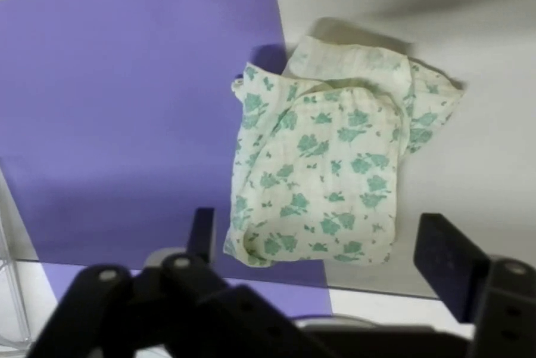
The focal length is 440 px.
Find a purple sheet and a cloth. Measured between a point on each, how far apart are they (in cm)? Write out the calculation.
Purple sheet: pixel (111, 113), depth ≈ 35.6 cm
Cloth: pixel (324, 179), depth ≈ 32.7 cm
Difference across the image ≈ 17.7 cm
Depth difference = 35.6 − 32.7 = 2.9 cm
Total distance = √(difference across the image² + depth difference²) = √(17.7² + 2.9²) = 17.9 cm
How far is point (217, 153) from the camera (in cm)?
36.0
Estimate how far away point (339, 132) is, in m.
0.31
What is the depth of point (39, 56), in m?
0.34
